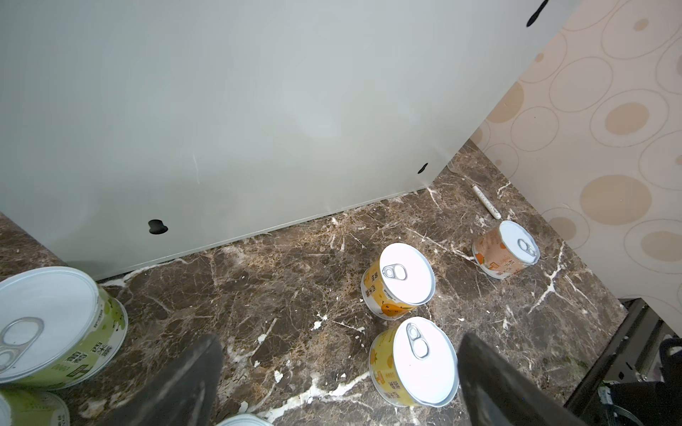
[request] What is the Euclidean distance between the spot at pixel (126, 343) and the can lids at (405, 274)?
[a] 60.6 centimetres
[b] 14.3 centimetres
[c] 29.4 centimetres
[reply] [c]
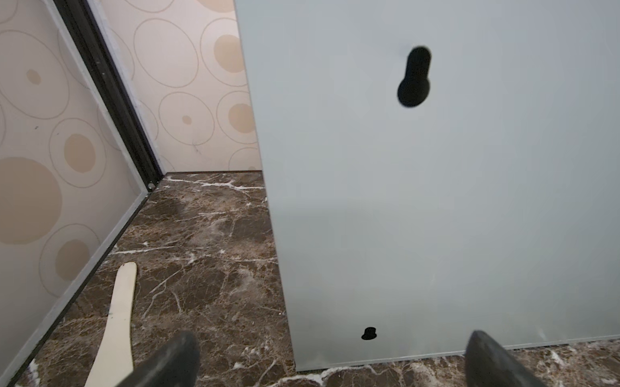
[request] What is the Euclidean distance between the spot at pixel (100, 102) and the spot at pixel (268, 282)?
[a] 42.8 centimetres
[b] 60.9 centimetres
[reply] [a]
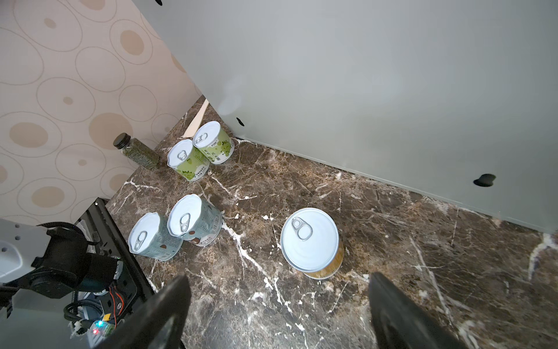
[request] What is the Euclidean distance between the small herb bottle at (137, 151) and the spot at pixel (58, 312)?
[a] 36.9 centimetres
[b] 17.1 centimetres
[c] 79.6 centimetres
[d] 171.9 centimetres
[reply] [a]
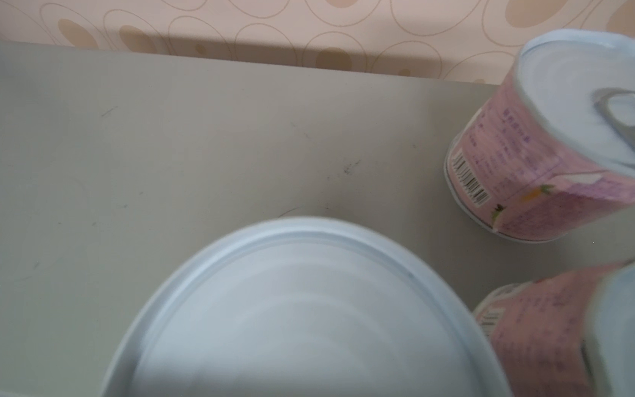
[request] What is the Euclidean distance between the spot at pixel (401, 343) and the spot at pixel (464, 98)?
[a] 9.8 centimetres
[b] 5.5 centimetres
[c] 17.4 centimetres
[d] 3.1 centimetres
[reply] [c]
